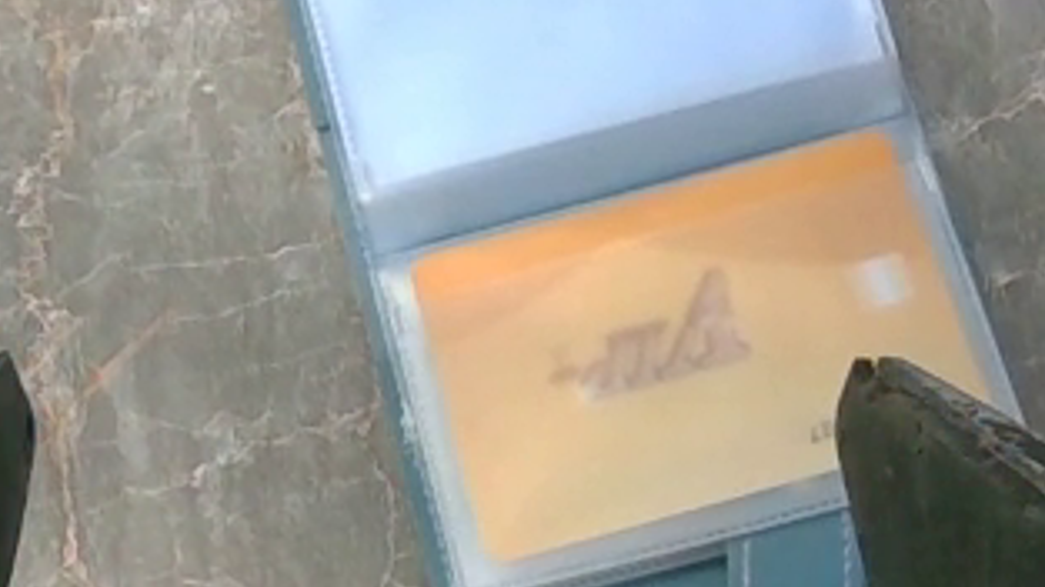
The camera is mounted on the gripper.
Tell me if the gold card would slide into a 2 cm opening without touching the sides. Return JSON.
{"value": false}

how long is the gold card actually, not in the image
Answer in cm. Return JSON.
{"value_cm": 8.6}

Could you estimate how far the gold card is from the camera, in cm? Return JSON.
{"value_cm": 24.2}

